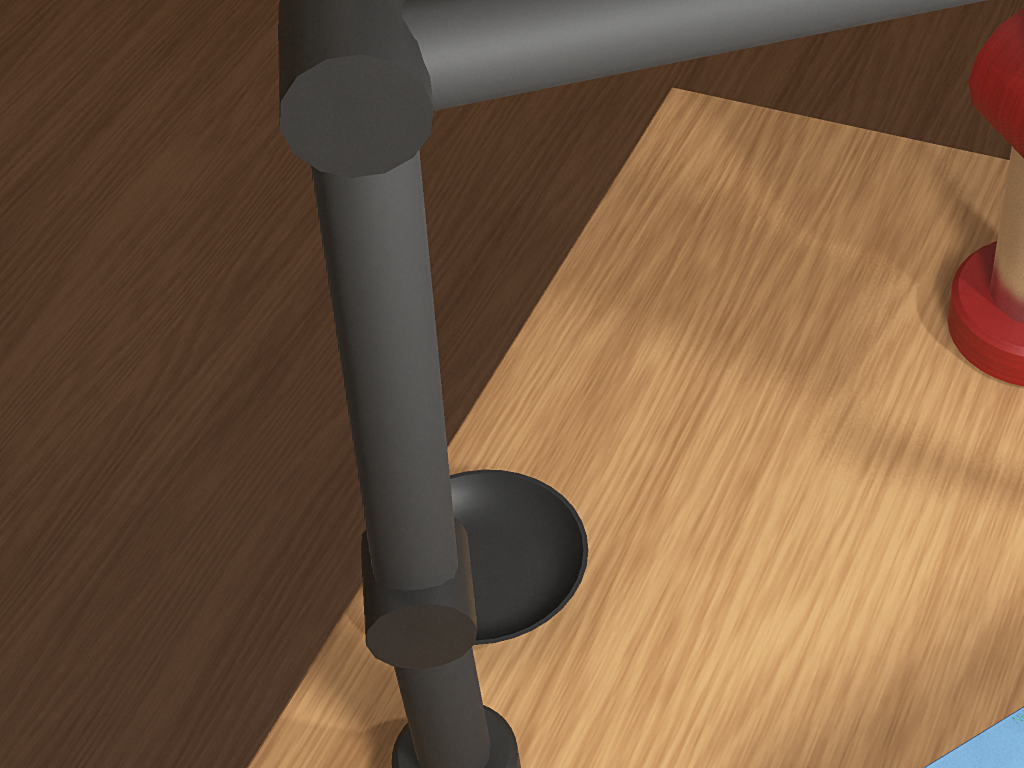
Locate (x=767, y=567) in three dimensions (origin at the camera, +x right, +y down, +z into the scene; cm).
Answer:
(15.2, 10.9, 105.1)

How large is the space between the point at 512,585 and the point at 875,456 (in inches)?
9.58

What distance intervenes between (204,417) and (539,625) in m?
1.373

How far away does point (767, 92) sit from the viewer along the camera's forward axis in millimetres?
2660

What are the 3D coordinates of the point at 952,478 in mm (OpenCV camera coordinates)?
(271, 58, 1084)

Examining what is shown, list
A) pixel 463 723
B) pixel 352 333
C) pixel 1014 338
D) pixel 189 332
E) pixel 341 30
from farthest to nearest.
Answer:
pixel 189 332
pixel 1014 338
pixel 463 723
pixel 352 333
pixel 341 30

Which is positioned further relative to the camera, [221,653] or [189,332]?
[189,332]

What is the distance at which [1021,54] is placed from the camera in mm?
1007

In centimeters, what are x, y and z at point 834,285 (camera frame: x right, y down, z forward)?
(22.0, -6.7, 120.4)

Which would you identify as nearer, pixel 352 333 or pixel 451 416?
pixel 352 333

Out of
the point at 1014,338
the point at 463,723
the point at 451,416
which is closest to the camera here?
the point at 463,723

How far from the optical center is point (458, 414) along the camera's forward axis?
7.471ft

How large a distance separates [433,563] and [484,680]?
0.239m

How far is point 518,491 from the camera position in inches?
42.78

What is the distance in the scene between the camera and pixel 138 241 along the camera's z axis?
2560 millimetres

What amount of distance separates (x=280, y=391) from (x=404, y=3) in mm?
1751

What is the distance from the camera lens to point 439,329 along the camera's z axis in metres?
2.384

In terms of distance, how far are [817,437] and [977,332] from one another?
0.401 feet

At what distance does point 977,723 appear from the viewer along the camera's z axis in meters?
0.968

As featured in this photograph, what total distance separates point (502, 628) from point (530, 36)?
0.491 meters

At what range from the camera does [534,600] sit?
104.4 cm

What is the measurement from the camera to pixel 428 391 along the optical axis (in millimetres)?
718
